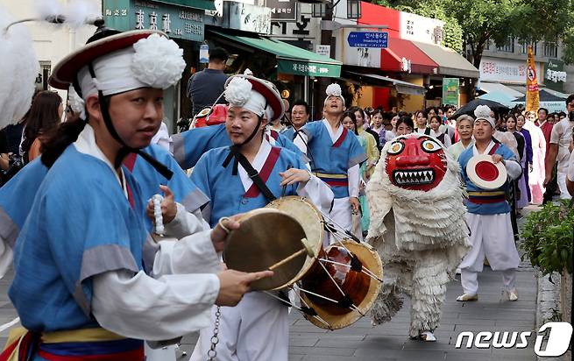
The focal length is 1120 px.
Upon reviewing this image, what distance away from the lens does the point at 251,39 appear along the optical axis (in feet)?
79.5

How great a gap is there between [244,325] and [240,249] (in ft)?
8.26

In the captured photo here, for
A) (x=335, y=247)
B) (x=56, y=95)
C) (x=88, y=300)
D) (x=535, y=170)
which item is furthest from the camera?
(x=535, y=170)

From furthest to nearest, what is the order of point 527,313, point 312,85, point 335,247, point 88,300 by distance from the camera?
point 312,85 > point 527,313 > point 335,247 > point 88,300

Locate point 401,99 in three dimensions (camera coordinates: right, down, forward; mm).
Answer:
(3955, -2792, 38655)

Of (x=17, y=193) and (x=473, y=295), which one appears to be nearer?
(x=17, y=193)

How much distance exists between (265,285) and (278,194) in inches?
103

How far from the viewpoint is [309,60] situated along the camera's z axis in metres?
24.4

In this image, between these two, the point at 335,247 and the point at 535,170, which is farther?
the point at 535,170

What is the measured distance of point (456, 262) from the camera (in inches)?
345

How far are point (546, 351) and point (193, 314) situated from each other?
4970 millimetres

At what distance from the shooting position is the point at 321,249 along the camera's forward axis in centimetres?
575

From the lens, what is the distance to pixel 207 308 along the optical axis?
11.1 ft

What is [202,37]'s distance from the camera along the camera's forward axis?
22079mm

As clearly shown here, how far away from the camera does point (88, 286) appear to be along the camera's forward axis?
3.28m

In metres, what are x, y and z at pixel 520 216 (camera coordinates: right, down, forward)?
(4.02, 0.63, 19.34)

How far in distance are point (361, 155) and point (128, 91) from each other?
27.9 feet

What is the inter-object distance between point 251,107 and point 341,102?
18.5ft

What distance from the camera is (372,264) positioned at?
6.21 metres

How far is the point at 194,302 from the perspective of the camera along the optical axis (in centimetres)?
333

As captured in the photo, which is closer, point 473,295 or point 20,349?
point 20,349

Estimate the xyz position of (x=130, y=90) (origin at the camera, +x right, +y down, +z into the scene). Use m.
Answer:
(-0.48, -0.28, 3.46)

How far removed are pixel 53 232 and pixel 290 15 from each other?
24.2 metres
